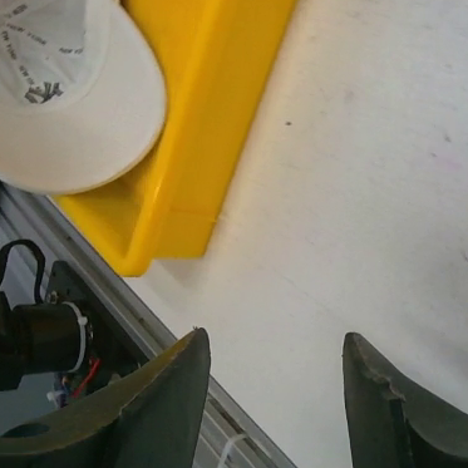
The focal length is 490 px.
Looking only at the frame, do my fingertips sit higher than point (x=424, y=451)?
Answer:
Yes.
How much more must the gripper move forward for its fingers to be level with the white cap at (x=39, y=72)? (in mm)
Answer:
Something like 348 mm.
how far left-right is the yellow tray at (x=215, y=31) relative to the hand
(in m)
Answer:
Probably 0.037 m to the left.
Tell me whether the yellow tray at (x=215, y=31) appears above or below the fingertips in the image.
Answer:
In the image, the yellow tray at (x=215, y=31) is above the fingertips.
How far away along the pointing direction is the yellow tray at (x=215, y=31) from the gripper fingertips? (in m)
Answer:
I'd say 0.187 m.
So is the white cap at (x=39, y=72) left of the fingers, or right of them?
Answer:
Left, as far as I can tell.
